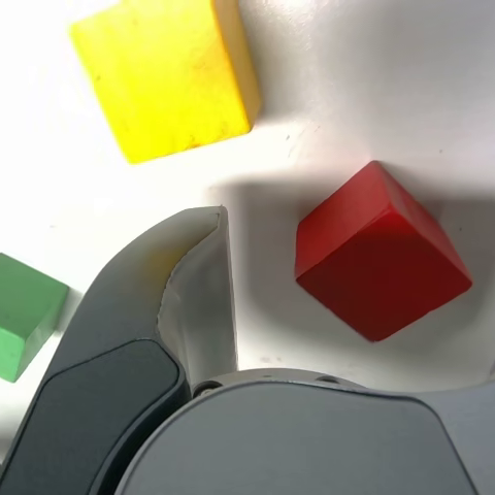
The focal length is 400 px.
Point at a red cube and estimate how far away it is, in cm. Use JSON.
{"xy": [378, 252], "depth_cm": 12.5}
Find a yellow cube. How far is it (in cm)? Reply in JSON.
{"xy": [167, 74], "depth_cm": 10.7}
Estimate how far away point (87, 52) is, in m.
0.11
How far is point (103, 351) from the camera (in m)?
0.07
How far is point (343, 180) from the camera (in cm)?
15.6
